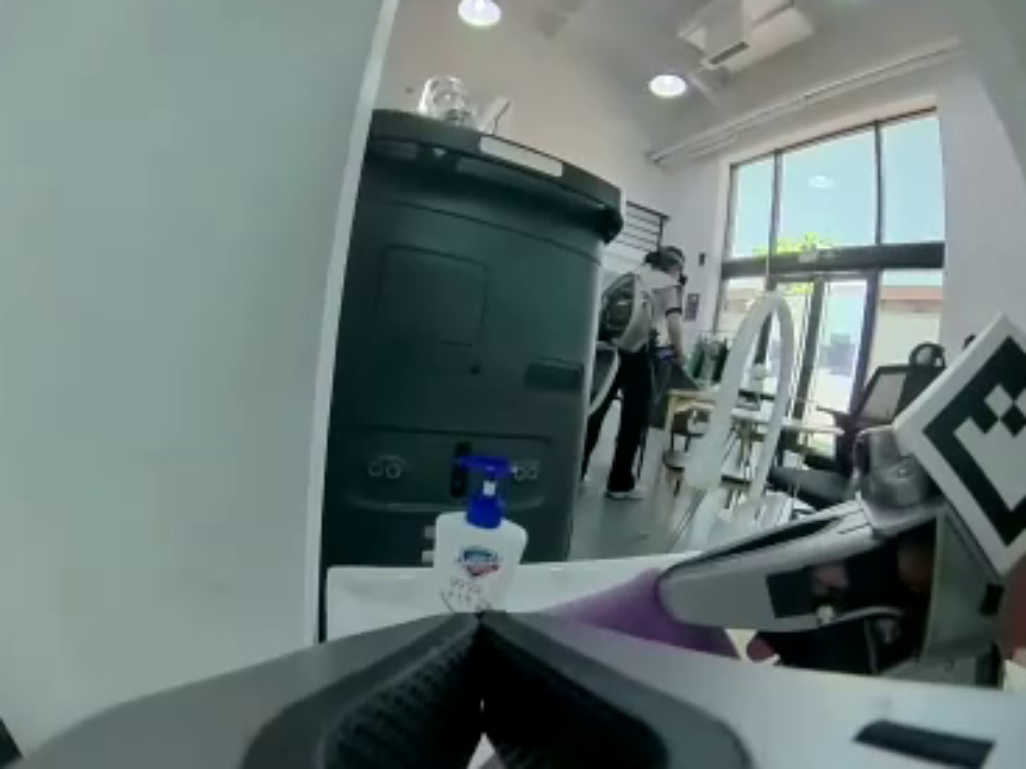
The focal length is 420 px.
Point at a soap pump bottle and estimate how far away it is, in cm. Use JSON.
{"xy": [476, 555], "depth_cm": 32.2}
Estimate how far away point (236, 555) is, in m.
0.168
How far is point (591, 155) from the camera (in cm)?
547.7
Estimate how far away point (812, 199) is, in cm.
420.6
